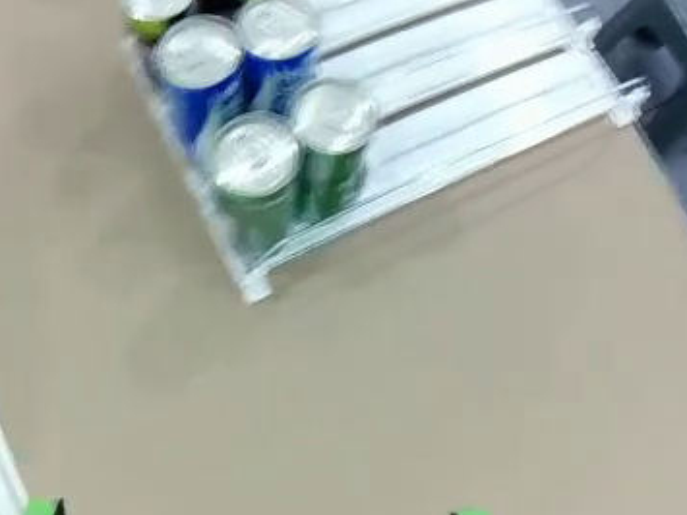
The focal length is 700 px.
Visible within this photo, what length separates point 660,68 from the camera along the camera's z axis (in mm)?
1627

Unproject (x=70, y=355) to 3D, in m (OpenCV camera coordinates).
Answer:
(-0.204, 0.072, 0.491)

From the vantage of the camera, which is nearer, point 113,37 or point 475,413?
point 475,413

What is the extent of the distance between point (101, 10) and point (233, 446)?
0.398 meters

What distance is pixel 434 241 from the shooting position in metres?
0.541

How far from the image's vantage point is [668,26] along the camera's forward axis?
4.210ft

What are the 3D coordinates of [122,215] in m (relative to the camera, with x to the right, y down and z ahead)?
(-0.171, -0.034, 0.525)

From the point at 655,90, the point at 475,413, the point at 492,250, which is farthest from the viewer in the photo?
the point at 655,90

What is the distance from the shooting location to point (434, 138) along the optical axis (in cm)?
56.2

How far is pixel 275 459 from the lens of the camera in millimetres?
484

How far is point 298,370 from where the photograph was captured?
0.504 metres

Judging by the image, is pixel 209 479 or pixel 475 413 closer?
pixel 209 479

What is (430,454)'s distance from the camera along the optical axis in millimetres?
496

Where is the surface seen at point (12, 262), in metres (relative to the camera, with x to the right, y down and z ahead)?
(-0.260, 0.000, 0.506)

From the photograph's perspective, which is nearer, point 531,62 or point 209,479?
point 209,479

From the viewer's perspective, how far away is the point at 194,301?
51.1 centimetres

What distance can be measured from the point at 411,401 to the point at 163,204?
0.243m

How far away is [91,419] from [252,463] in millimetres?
124

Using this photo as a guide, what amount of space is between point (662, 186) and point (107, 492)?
1.730ft

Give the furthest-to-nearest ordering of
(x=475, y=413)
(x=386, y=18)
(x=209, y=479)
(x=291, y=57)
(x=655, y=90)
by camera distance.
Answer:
(x=655, y=90), (x=386, y=18), (x=475, y=413), (x=209, y=479), (x=291, y=57)

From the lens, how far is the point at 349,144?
15.96 inches

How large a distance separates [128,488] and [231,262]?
0.186 m

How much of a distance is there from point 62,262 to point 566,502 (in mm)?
433
